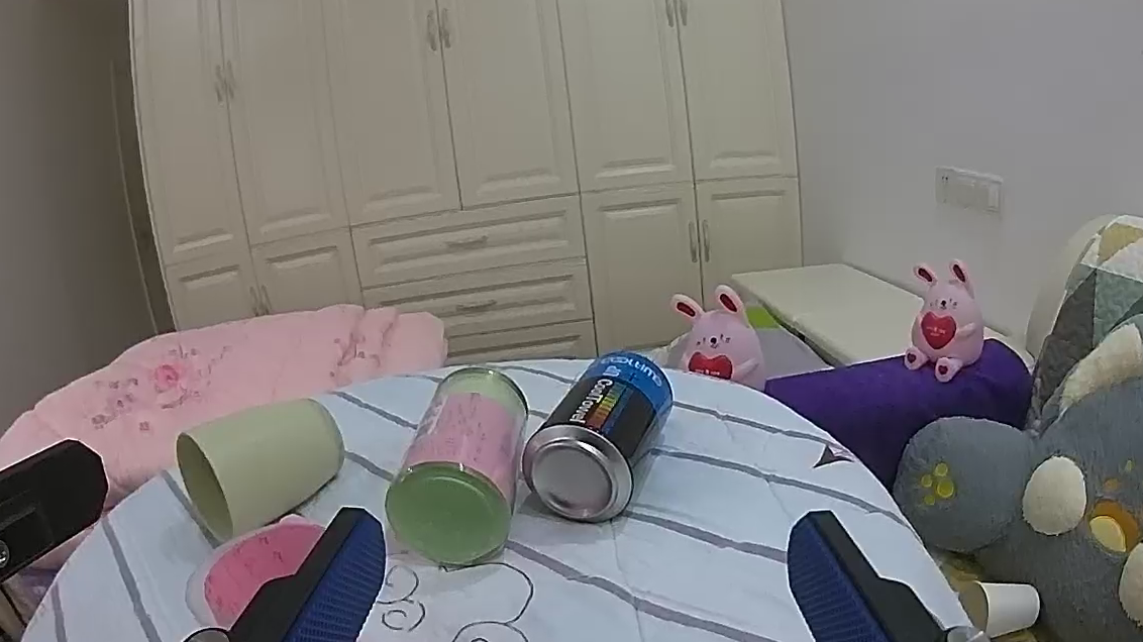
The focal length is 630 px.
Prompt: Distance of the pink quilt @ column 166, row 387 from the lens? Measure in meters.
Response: 1.090 m.

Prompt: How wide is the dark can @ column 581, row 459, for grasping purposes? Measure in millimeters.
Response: 55 mm.

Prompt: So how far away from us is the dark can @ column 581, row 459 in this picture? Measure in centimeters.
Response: 32.8 cm.

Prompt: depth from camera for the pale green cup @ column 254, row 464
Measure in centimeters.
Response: 34.3 cm.

